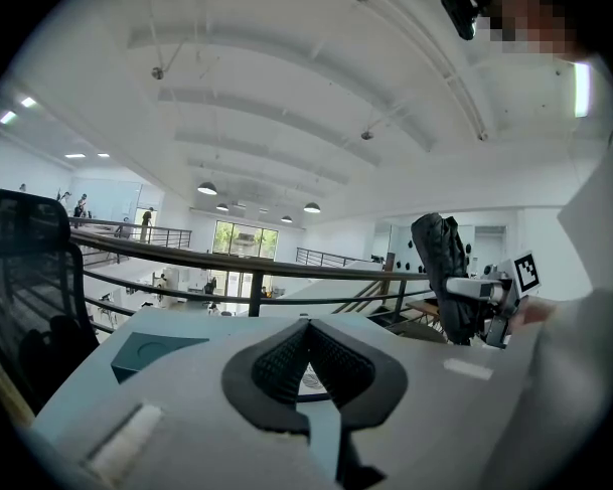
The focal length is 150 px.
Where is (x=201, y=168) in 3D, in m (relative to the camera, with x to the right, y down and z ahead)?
(-3.436, -2.526, 4.086)

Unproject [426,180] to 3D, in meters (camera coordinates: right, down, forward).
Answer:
(2.690, -1.447, 2.743)

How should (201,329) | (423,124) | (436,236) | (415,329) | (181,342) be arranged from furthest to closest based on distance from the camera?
(423,124) → (415,329) → (201,329) → (181,342) → (436,236)

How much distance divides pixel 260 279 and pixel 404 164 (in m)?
4.296

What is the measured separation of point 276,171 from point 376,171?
311.9 cm

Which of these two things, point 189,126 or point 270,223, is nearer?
point 189,126

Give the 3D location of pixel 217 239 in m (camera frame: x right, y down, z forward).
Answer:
(-3.661, -0.209, 5.739)

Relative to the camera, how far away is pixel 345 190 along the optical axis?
508.7 centimetres

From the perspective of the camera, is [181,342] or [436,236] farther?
[181,342]

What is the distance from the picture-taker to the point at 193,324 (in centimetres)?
49.0

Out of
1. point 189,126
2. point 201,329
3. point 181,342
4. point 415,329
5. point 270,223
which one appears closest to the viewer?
point 181,342

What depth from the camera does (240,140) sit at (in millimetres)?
3398

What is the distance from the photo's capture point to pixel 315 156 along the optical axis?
12.677 feet

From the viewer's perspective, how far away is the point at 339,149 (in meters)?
3.399

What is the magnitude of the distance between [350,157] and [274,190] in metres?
3.274

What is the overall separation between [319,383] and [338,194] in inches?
221.96

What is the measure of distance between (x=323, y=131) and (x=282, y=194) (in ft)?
11.083

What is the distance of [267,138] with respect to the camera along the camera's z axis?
130.51 inches

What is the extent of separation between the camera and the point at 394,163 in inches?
135.30

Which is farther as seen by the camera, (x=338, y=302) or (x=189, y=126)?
(x=189, y=126)

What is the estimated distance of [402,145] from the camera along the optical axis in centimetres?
270.5

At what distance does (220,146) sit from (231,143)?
0.287m

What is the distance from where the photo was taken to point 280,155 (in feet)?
13.101
